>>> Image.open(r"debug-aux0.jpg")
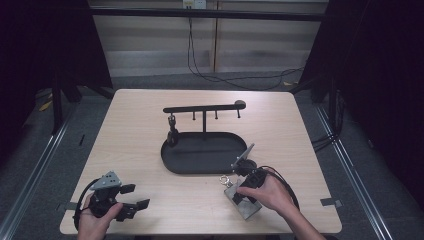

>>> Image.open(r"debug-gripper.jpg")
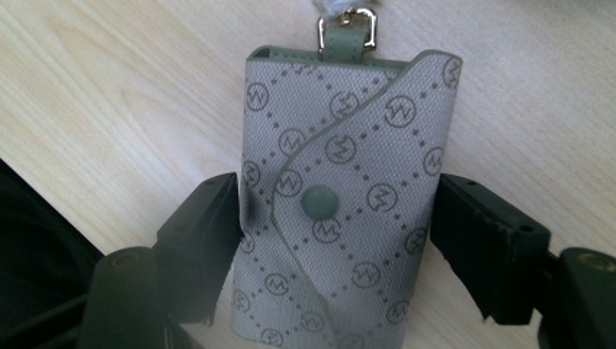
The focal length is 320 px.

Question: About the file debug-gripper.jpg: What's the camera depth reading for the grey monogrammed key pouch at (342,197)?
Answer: 9.0 centimeters

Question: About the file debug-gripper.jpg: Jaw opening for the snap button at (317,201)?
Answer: 1.0 centimeters

